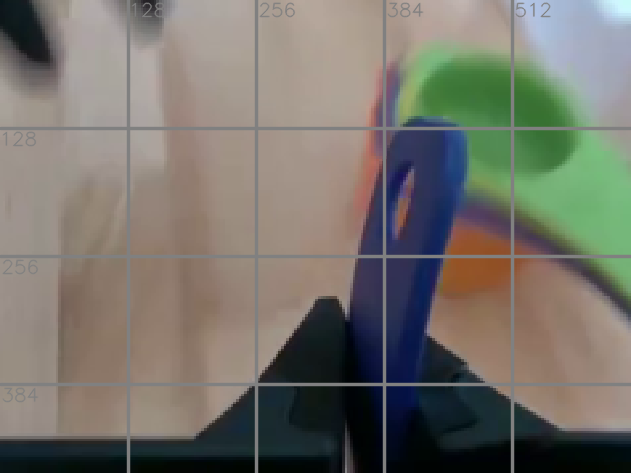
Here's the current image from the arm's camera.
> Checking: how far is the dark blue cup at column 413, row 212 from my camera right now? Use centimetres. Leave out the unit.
7.5
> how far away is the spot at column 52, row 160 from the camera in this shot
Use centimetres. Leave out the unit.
25.4
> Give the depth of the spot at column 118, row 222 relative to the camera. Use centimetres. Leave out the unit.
24.0
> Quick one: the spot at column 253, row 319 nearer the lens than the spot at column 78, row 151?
Yes
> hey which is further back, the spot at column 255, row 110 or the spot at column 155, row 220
spot at column 255, row 110
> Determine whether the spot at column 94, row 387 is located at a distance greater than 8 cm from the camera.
Yes
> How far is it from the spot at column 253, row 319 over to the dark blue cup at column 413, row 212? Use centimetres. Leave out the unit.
15.6
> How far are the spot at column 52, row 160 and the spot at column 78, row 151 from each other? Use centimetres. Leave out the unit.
1.2
